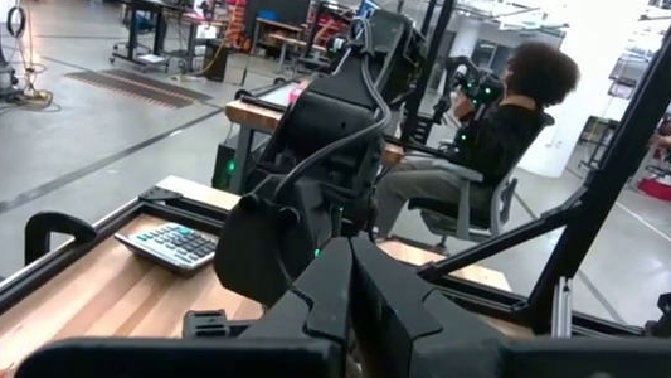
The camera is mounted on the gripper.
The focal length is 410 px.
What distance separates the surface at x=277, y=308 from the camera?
6.7 centimetres

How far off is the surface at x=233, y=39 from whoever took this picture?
512.8 centimetres

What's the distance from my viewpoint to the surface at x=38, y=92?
360.8 centimetres

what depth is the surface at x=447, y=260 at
71.2 centimetres

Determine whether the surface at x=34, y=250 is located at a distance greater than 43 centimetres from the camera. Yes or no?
yes

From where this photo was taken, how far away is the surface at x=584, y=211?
64.3 centimetres

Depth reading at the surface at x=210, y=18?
501.6 centimetres

